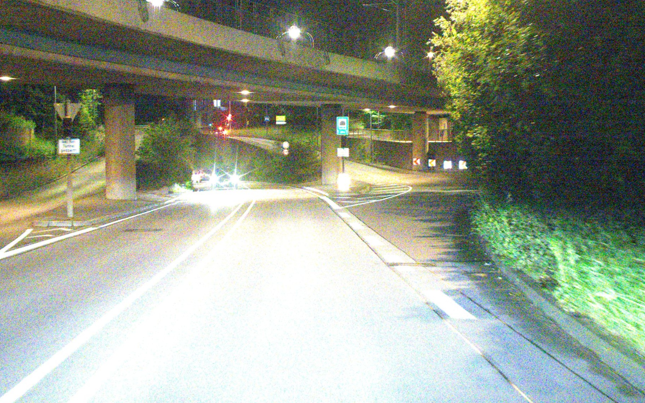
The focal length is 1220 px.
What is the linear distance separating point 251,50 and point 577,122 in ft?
123

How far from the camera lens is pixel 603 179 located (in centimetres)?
1466

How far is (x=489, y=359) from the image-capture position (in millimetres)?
10046

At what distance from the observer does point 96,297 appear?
14856 mm

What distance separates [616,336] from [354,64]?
5558 centimetres

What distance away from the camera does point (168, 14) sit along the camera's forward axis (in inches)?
1630

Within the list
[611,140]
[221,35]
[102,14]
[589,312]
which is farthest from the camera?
[221,35]

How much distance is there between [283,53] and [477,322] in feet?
140

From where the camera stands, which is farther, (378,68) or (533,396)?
(378,68)

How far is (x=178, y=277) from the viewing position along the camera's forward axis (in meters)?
17.7

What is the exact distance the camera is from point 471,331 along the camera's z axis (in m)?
11.9

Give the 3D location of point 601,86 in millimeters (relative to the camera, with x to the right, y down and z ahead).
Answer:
(2884, -1183, 12605)

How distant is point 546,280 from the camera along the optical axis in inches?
598

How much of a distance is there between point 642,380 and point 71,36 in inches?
1255

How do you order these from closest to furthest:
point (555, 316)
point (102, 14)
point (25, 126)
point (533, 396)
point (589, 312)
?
point (533, 396) < point (589, 312) < point (555, 316) < point (102, 14) < point (25, 126)

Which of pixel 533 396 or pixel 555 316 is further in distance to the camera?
pixel 555 316

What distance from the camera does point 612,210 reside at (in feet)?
51.7

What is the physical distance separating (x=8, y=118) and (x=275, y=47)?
25698 millimetres

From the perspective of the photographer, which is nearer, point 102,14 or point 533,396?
point 533,396

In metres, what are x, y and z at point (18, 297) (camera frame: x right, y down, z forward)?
(-3.68, 1.16, 14.73)

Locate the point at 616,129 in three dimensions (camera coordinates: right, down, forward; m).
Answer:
(2.99, -0.73, 12.41)

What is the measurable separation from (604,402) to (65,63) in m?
33.1

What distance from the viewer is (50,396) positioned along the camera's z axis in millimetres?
8404
